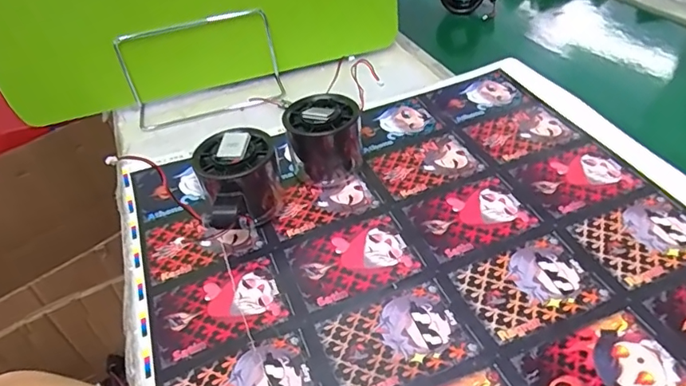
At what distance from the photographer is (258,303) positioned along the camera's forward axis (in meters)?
0.315

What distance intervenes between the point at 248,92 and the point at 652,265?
0.382 meters

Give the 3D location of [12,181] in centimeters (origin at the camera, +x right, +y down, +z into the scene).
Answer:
(-61.3, -2.1, 91.8)

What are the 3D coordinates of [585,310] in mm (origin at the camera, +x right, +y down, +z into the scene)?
(143, 69, 292)

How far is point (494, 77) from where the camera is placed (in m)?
0.483

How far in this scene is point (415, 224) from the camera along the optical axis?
351 mm

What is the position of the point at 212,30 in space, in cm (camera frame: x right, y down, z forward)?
(-13.0, -16.2, 49.5)

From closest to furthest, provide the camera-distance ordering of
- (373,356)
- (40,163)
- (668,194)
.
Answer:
1. (373,356)
2. (668,194)
3. (40,163)

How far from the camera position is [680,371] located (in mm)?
260

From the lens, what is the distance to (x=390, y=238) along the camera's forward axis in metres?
0.344

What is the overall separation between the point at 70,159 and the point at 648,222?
961 millimetres

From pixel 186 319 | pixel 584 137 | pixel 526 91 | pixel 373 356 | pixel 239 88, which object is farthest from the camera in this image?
pixel 239 88

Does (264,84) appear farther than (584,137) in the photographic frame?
Yes

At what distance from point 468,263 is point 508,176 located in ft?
0.299

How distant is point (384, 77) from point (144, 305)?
321mm

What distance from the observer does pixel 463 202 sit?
0.362 m

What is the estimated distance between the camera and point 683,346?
0.271 meters

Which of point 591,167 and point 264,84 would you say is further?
point 264,84

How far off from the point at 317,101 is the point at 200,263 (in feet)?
0.496

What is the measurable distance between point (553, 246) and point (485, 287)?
59mm

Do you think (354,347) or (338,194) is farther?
(338,194)

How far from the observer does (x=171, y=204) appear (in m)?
0.399

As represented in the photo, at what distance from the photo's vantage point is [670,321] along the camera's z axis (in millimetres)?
283
